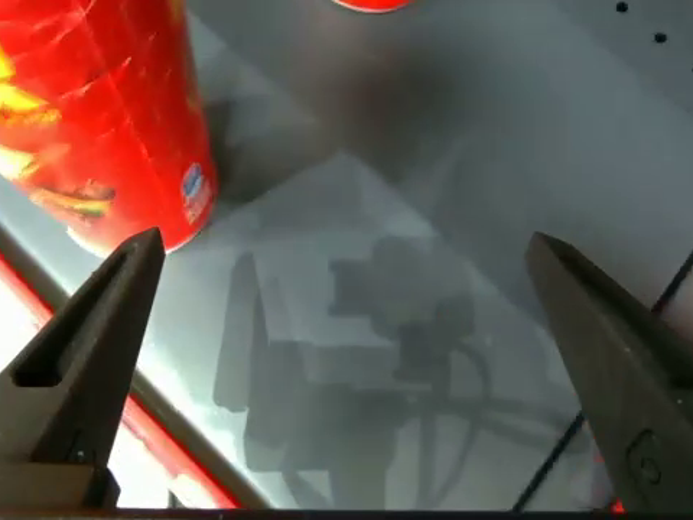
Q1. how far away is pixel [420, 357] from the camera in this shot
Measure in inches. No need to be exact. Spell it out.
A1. eight inches

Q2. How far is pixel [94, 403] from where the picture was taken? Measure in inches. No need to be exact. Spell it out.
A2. three inches

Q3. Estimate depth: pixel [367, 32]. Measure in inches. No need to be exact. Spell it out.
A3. ten inches

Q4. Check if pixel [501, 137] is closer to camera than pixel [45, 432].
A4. no

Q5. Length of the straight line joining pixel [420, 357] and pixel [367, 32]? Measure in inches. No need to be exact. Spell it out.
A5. seven inches

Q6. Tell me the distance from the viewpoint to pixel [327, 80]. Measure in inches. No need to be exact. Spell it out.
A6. ten inches

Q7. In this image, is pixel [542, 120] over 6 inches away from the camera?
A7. yes

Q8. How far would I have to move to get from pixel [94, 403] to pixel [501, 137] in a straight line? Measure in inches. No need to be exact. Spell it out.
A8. nine inches

